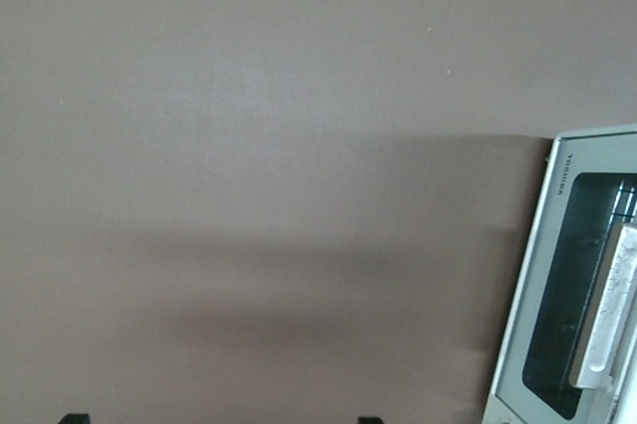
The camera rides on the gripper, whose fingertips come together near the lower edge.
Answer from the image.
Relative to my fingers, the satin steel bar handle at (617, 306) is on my right.
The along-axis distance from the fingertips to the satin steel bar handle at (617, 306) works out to 21.0 cm.
